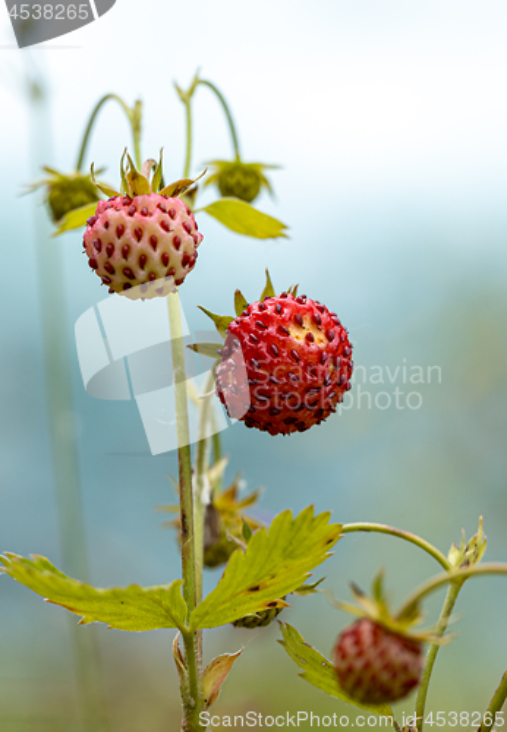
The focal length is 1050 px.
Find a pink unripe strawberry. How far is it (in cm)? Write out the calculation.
Pixel: (142, 233)
Opposite edges: (138, 297), (147, 160)
Span in pixels = sqrt((147 - 138)^2 + (297 - 160)^2) = 137 px
Actual span ≈ 1.4 cm
Distance from the camera = focal length * actual span / span in pixels = 1050 * 1.4 / 137 = 10.7 cm
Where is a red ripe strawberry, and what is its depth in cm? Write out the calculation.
Pixel: (285, 365)
Opposite edges: (246, 425), (323, 305)
Span in pixels = sqrt((323 - 246)^2 + (425 - 305)^2) = 143 px
Actual span ≈ 1.6 cm
Distance from the camera = focal length * actual span / span in pixels = 1050 * 1.6 / 143 = 11.7 cm
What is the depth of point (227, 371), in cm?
11.5
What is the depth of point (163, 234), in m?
0.11
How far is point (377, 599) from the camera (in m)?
0.09
